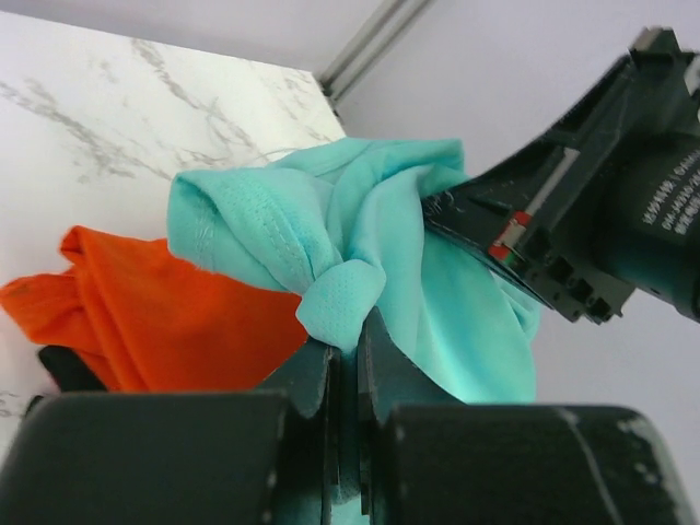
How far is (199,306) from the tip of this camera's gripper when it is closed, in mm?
84

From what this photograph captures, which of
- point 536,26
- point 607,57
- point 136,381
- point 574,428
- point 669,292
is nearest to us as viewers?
point 574,428

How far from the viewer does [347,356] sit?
0.10 m

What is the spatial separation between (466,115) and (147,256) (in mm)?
359

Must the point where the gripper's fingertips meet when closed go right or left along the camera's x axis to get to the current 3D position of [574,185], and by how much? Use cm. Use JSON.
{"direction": "right", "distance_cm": 8.0}

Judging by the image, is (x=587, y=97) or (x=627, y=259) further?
(x=587, y=97)

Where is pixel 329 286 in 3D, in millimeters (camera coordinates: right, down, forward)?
(-7, 6, 118)

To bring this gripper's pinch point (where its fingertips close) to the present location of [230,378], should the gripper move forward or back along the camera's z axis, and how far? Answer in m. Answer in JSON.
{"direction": "forward", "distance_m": 0.035}

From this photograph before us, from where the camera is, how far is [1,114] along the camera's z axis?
0.783ft

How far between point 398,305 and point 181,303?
0.10m

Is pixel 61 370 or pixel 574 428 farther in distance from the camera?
pixel 61 370

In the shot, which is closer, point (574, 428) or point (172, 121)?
point (574, 428)

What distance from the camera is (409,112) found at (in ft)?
1.60

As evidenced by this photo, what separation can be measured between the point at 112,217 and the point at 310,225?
0.596 feet

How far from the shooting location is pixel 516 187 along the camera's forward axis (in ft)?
0.65

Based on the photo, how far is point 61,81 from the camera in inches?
10.72

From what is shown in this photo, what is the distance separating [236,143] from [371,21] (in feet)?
0.76

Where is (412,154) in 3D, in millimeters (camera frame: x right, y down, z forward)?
(29, -57, 221)

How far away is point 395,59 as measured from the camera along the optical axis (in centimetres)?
48.3

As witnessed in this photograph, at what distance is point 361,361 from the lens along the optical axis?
95mm

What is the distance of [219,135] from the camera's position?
344 millimetres

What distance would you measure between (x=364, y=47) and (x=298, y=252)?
0.44 metres

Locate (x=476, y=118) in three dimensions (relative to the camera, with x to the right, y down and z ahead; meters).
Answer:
(0.125, -0.151, 0.443)

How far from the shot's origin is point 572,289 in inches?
6.78

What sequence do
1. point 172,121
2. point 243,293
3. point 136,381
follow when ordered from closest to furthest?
point 136,381 → point 243,293 → point 172,121

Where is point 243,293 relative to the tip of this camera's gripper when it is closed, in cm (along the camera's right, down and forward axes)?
(-5.3, -0.4, 5.9)

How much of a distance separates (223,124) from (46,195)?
0.15 meters
